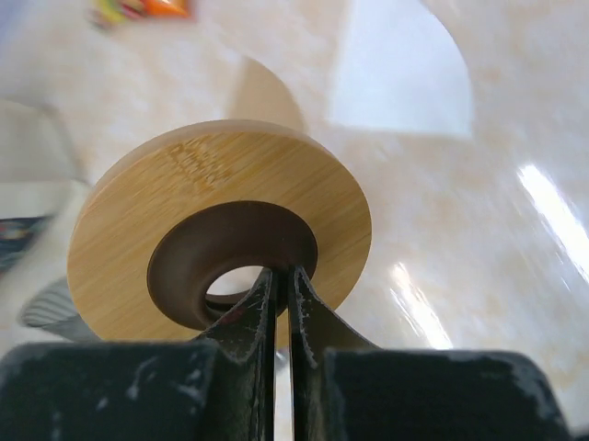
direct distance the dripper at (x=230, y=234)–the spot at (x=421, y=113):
8.6in
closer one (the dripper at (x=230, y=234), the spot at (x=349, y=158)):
The dripper at (x=230, y=234)
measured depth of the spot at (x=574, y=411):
9.7in
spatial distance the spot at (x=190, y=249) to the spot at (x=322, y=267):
2.2in
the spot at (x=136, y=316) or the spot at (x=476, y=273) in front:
The spot at (x=136, y=316)
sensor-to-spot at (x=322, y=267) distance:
6.1in
